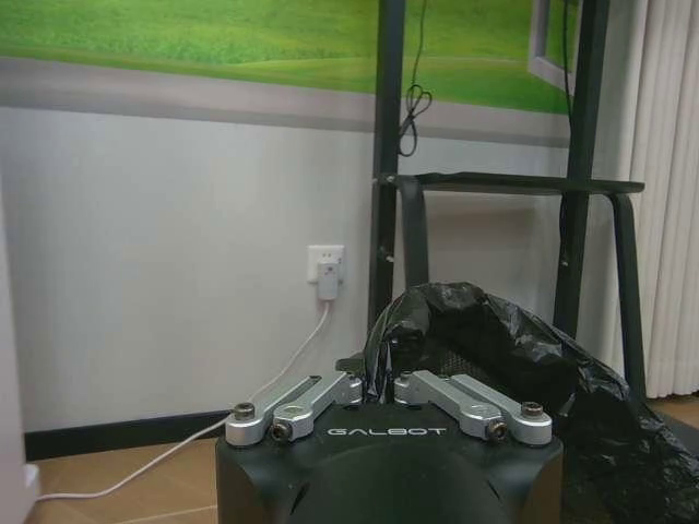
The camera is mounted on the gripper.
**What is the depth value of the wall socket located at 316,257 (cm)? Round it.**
97 cm

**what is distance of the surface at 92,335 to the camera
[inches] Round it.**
34 in

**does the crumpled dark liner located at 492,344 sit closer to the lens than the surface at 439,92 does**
yep

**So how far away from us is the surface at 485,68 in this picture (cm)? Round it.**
103 cm

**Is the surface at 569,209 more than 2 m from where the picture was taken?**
nope

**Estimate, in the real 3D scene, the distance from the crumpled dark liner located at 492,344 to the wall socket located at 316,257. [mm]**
712 mm

